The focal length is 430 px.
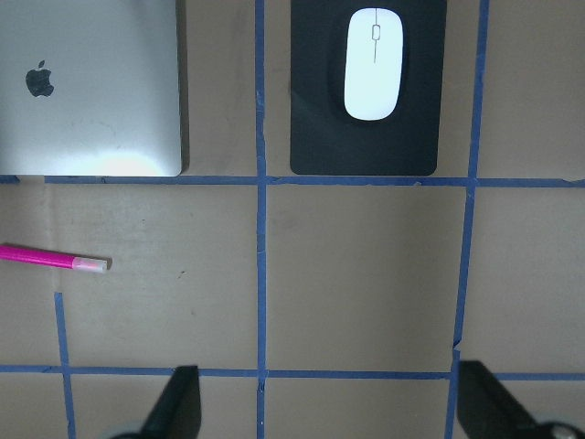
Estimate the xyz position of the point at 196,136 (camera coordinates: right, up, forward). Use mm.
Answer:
(-109, 93, 477)

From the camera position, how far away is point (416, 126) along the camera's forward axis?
47.2 cm

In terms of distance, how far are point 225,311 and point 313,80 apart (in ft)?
0.94

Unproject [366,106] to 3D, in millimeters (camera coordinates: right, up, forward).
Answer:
(77, 120, 453)

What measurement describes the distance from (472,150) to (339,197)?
15.7cm

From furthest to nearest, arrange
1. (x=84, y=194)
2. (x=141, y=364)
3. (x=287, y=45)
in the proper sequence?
(x=141, y=364) > (x=84, y=194) > (x=287, y=45)

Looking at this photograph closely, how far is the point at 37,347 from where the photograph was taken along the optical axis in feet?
1.73

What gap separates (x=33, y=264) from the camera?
1.667ft

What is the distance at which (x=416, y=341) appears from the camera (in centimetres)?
51.8

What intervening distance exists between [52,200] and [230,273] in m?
0.22

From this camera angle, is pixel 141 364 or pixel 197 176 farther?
pixel 141 364

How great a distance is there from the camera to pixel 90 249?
0.50 m

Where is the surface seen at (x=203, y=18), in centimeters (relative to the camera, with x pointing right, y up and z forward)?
(-9.7, 21.5, 45.5)

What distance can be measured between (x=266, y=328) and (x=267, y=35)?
1.105 feet

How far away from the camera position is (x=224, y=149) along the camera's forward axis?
1.573 ft

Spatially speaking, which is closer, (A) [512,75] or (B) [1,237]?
(A) [512,75]

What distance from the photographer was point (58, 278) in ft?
1.68

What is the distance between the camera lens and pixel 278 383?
20.91 inches

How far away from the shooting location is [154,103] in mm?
464

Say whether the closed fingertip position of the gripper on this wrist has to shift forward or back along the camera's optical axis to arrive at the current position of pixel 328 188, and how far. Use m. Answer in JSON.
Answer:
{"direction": "forward", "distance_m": 0.326}

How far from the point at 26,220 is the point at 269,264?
290mm

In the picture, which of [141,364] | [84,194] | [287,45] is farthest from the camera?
[141,364]

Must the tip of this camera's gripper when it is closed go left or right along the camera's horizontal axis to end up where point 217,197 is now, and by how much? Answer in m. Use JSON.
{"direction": "left", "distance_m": 0.101}

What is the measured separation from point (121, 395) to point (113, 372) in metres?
0.03

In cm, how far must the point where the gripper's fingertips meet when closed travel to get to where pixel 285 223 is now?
33.9

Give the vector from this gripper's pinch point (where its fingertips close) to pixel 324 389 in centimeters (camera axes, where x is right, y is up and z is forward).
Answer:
(2.5, -15.4, 37.1)

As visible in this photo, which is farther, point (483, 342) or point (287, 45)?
point (483, 342)
